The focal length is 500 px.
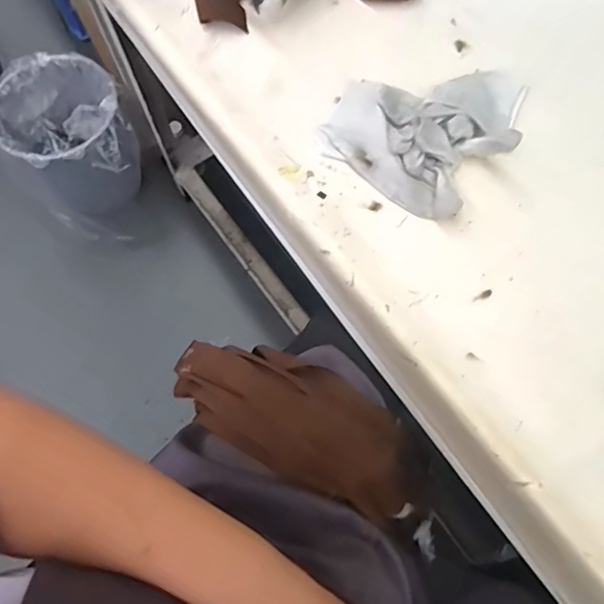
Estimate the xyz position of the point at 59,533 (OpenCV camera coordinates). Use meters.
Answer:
(-0.123, 0.117, 0.254)

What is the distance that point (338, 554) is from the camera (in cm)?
42.6

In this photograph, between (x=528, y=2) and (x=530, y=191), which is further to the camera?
(x=528, y=2)

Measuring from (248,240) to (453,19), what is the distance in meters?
0.700

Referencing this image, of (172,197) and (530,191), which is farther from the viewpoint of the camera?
(172,197)

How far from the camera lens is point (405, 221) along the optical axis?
1.327 ft

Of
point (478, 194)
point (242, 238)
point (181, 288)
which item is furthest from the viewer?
point (181, 288)

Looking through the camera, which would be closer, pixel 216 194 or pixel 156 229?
pixel 216 194

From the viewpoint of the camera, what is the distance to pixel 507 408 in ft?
1.146

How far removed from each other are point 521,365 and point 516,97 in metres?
0.246

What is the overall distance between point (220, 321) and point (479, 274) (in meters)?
1.112

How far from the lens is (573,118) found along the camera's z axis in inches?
17.24

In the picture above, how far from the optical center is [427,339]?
0.368 meters

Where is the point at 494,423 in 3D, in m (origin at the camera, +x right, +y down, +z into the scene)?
(0.134, 0.085, 0.348)

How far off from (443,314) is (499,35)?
0.290 m

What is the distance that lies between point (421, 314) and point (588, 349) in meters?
0.119

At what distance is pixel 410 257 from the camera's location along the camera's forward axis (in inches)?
15.48

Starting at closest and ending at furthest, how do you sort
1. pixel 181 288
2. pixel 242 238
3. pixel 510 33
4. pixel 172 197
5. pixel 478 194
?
pixel 478 194 → pixel 510 33 → pixel 242 238 → pixel 172 197 → pixel 181 288

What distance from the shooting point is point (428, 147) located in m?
0.395

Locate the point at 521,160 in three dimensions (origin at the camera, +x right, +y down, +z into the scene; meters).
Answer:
(0.187, -0.120, 0.427)

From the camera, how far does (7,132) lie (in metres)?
1.103

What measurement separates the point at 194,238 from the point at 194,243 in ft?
0.052

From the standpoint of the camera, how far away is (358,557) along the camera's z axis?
1.404ft
